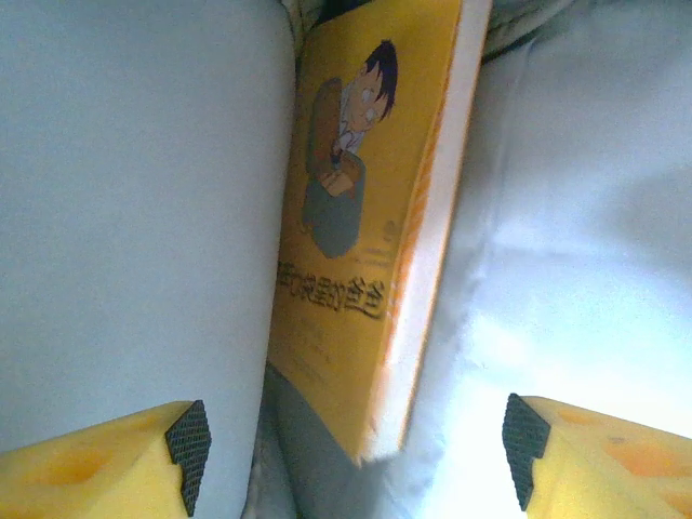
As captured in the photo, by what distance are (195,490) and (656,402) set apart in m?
0.146

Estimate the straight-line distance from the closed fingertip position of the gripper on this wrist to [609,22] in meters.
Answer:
0.176

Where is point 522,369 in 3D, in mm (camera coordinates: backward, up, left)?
(-182, -45, -76)

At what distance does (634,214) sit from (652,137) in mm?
27

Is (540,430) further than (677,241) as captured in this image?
No

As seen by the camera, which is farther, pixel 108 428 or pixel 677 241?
pixel 677 241

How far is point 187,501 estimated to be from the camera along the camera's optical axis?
8.4 cm

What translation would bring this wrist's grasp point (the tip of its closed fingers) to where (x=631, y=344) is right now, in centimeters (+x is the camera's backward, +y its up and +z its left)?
(-5.6, 0.6, -9.9)

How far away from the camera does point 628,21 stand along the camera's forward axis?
0.514 ft

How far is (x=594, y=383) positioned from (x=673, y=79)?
0.110 m

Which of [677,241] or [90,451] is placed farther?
[677,241]

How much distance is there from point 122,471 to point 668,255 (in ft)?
0.544

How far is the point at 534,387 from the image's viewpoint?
0.579ft

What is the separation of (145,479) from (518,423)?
0.069 m

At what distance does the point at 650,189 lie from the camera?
0.486ft

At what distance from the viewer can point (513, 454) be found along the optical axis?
0.290 feet

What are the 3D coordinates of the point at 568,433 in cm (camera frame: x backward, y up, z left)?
(-7.1, -2.8, -3.7)

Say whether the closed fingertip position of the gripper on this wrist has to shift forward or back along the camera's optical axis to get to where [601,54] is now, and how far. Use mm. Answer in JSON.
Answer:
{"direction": "forward", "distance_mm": 72}

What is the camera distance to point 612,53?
16.1cm

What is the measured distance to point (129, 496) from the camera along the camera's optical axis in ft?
0.207

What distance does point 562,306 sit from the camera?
16.9 centimetres

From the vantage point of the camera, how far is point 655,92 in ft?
0.485

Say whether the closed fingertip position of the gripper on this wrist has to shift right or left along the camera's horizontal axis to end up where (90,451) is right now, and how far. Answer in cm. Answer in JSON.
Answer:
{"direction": "left", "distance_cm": 4.4}

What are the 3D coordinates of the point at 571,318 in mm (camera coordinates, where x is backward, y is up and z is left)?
(-166, -21, -88)
